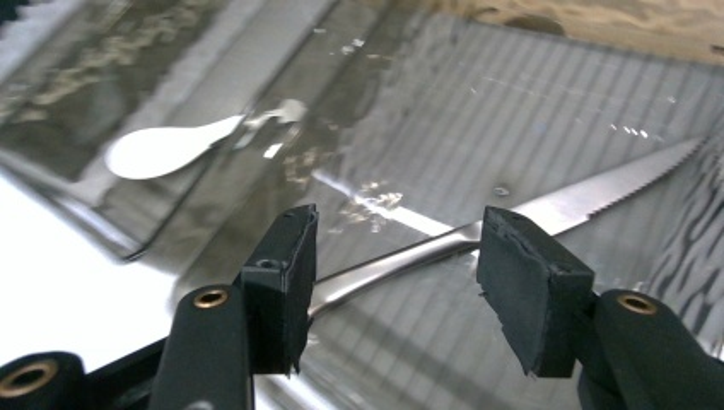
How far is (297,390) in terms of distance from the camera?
184 mm

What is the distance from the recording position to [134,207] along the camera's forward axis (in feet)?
0.866

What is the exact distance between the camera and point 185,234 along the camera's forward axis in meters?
0.157

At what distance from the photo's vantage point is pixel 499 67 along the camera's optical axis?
23.6 centimetres

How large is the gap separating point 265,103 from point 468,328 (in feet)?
0.466

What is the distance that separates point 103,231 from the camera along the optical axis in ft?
0.865

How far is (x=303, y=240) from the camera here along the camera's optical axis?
0.083m

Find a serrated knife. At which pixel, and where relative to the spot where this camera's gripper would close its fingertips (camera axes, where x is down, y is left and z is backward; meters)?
(571,205), offset (-0.006, -0.096, -0.072)

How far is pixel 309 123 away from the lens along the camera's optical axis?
0.175 metres

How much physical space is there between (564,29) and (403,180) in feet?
0.464

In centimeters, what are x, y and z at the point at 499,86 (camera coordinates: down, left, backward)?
(-7.4, -8.5, -22.9)

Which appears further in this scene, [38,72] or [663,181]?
[38,72]

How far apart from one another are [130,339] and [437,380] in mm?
181

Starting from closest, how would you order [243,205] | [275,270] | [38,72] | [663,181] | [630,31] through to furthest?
[275,270] → [243,205] → [663,181] → [630,31] → [38,72]

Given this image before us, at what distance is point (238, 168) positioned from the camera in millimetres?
165

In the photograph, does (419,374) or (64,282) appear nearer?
(419,374)

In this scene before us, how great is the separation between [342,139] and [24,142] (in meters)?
0.248

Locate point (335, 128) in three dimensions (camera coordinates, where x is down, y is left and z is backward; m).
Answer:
(-0.038, 0.013, -0.185)
